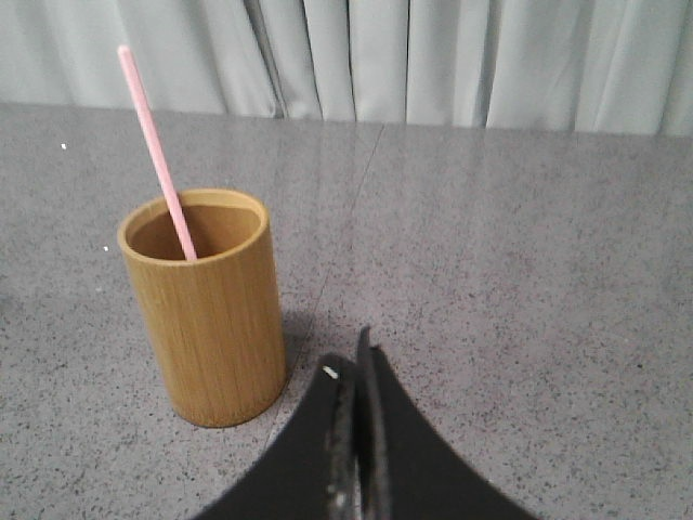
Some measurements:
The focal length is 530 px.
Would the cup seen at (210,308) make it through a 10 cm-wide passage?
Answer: yep
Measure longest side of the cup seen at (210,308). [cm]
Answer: about 14.9 cm
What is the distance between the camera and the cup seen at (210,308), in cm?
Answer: about 28.7 cm
